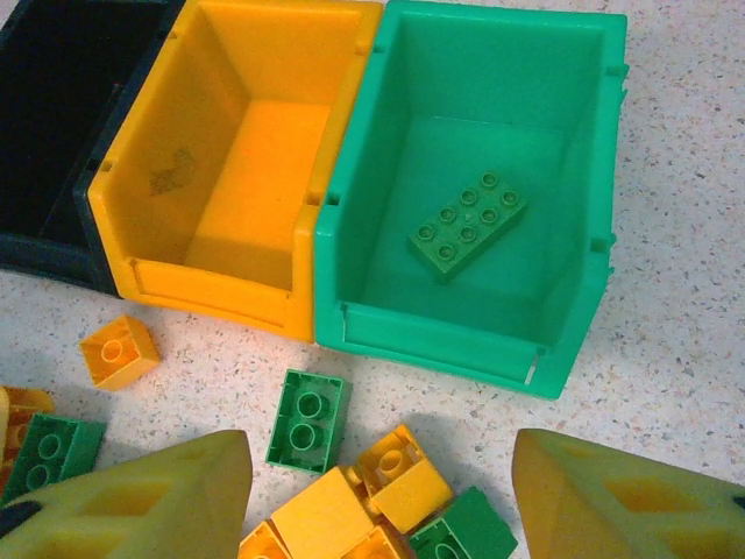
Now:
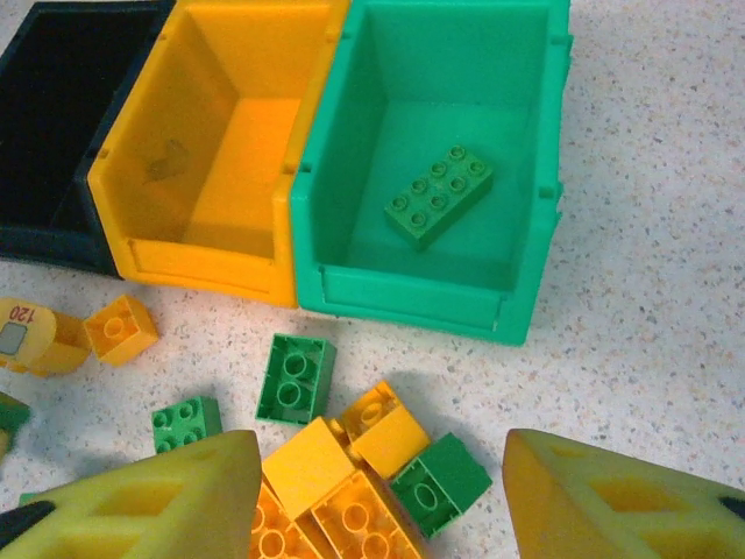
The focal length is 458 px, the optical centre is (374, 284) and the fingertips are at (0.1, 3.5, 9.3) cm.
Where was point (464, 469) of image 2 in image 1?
[487, 526]
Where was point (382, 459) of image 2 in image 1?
[401, 514]
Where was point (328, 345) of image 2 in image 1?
[345, 384]
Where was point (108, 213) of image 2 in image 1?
[109, 231]
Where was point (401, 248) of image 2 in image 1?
[424, 279]
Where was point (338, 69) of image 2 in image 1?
[368, 86]
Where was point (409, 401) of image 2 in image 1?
[428, 446]
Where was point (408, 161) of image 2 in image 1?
[434, 184]
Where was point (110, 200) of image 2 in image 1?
[111, 217]
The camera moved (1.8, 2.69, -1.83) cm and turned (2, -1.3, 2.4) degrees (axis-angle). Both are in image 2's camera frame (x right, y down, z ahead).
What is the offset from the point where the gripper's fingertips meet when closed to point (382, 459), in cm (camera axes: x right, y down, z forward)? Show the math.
Match in image 1: (401, 514)
Lens distortion: small
With the camera's turn undone = (401, 514) rotated by (-2, 1.3, -2.4) degrees = (422, 533)
Disparity in y = 533 - 459 = 74 px
Pixels from centre = 533 - 284 = 249 px
Depth = (focal length * move down - pixels from centre * move ahead) / disparity = (458 * 2.69 - 249 * (-1.83)) / 74 = (1232.02 - (-455.67)) / 74 = 1687.69 / 74 = 22.8 cm
Right of the camera = (x - centre x) * depth / focal length = (382 - 374) * 22.8 / 458 = 0.4 cm
Down from the camera = (y - centre y) * depth / focal length = (459 - 284) * 22.8 / 458 = 8.7 cm
Offset = (right, down, depth) - fingertips = (0.4, 8.7, 22.8) - (0.1, 3.5, 9.3) = (0.3, 5.2, 13.5) cm
If I closed now, would that point be between the fingertips? no
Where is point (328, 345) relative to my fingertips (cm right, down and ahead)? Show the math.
Match in image 1: (345, 384)
Lens distortion: small
With the camera's turn undone = (345, 384) rotated by (-2, 1.3, -2.4) degrees = (360, 402)
Disparity in y = 402 - 345 = 57 px
Pixels from centre = 402 - 284 = 118 px
Depth = (focal length * move down - pixels from centre * move ahead) / disparity = (458 * 2.69 - 118 * (-1.83)) / 57 = (1232.02 - (-215.94)) / 57 = 1447.96 / 57 = 25.4 cm
Right of the camera = (x - centre x) * depth / focal length = (328 - 374) * 25.4 / 458 = -2.6 cm
Down from the camera = (y - centre y) * depth / focal length = (345 - 284) * 25.4 / 458 = 3.4 cm
Offset = (right, down, depth) - fingertips = (-2.6, 3.4, 25.4) - (0.1, 3.5, 9.3) = (-2.7, -0.1, 16.1) cm
If I closed now, would that point be between the fingertips? no
